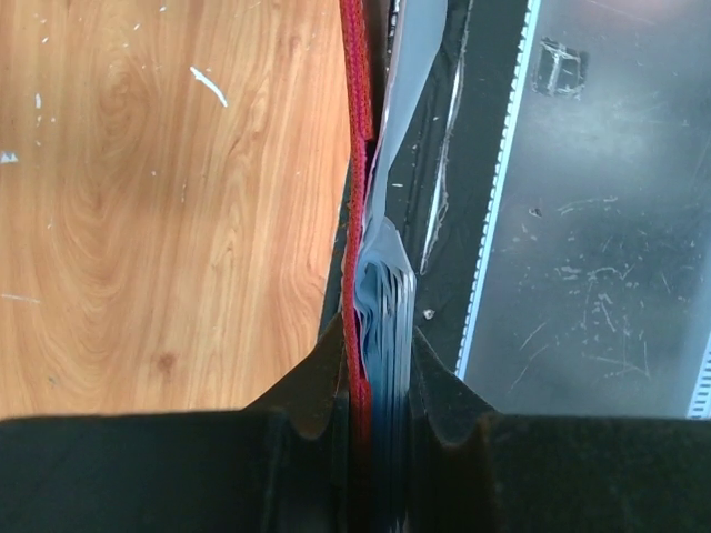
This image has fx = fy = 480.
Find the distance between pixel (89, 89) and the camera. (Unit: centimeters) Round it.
33 centimeters
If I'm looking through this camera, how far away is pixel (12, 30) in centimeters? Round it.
31 centimeters
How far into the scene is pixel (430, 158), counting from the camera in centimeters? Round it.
40 centimeters
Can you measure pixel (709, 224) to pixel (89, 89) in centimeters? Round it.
61 centimeters
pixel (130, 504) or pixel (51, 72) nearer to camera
pixel (130, 504)
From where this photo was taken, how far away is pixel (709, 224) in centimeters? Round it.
51 centimeters
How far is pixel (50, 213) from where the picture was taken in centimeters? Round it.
33 centimeters
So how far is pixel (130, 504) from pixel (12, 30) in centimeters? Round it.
38 centimeters
